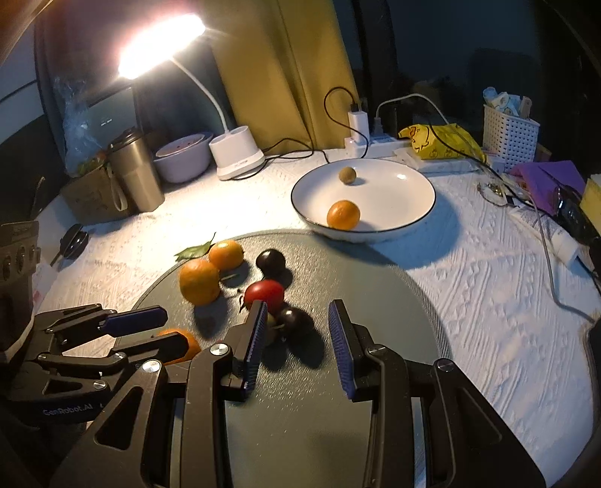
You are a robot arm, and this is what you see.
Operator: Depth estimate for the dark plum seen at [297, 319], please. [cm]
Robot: That's 15.8cm.
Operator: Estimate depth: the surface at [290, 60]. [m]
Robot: It's 0.331m away.
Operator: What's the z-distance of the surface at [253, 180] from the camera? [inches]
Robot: Estimated at 15.9in.
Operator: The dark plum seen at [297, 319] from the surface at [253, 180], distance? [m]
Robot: The distance is about 0.310m.
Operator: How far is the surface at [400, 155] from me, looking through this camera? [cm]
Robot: Maybe 35.6cm.
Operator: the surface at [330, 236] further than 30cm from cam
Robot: nope
